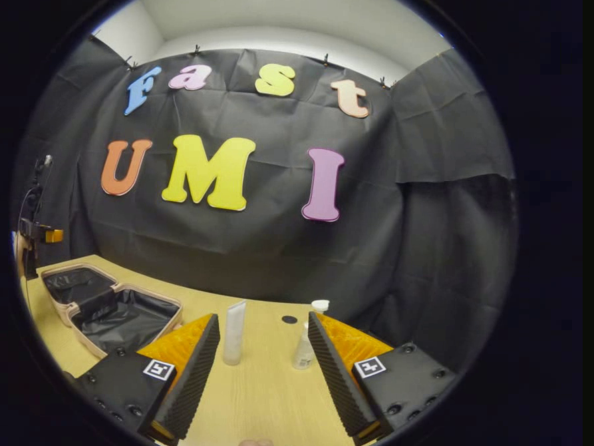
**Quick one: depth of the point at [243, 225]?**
85.1 cm

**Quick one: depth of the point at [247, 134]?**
84.9 cm

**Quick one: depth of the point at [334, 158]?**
90.6 cm

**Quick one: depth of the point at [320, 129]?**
90.5 cm

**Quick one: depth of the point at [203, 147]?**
81.4 cm

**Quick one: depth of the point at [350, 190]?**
93.9 cm

